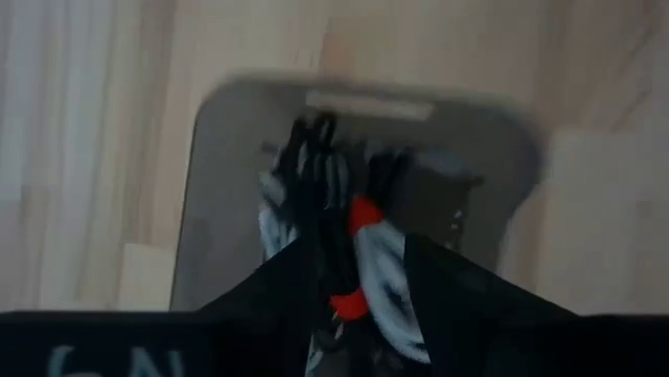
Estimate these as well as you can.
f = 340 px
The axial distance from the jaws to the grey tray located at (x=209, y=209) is 9 centimeters.
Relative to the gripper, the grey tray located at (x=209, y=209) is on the left.
